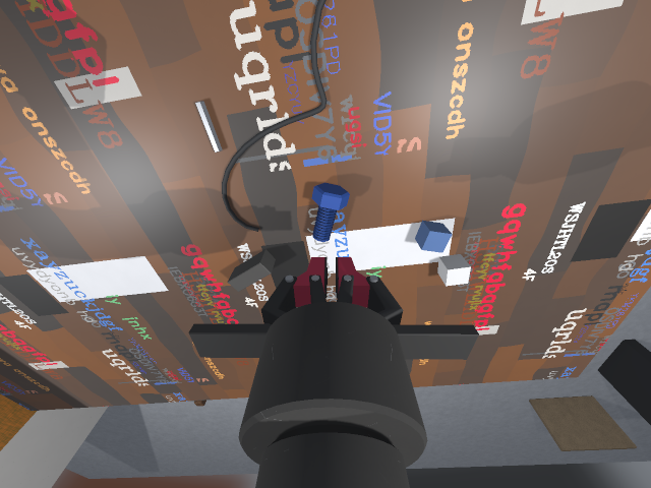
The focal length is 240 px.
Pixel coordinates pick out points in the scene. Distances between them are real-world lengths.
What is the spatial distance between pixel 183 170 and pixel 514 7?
0.992ft

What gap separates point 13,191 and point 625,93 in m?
0.589

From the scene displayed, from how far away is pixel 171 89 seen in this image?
0.201m

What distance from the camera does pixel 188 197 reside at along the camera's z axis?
25.3 centimetres

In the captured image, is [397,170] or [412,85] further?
[397,170]

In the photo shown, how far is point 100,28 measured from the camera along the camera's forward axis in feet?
0.590

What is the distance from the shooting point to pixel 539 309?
1.114ft

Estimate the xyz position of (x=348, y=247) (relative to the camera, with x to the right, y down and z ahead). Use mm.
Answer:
(28, 4, 285)

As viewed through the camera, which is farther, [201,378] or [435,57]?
[201,378]

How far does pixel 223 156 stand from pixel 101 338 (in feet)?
1.289

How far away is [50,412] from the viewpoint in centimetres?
152.2

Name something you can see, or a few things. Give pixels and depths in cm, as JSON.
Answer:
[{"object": "cube", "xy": [432, 236], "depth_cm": 24.8}, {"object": "block", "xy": [251, 270], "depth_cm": 27.0}, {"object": "bolt", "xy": [327, 215], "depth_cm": 23.5}]

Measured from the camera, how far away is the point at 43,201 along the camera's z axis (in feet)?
0.845

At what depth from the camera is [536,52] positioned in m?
0.184

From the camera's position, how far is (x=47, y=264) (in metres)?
0.305

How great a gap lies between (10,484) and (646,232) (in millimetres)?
2730

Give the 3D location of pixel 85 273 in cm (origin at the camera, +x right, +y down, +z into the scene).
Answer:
(-31.7, 4.0, 31.3)

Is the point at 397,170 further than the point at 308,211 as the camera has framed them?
No
